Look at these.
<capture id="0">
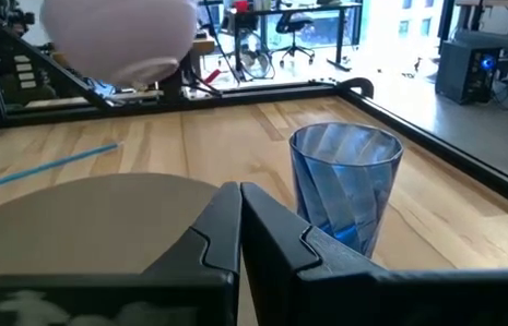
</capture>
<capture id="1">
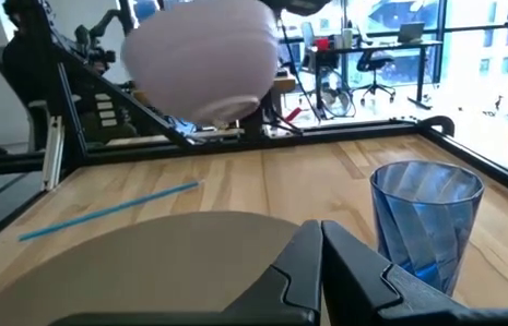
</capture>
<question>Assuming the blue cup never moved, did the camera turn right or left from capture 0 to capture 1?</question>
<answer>Left.</answer>
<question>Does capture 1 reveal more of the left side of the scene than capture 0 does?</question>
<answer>Yes.</answer>
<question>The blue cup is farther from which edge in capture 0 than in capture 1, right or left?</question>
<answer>Right.</answer>
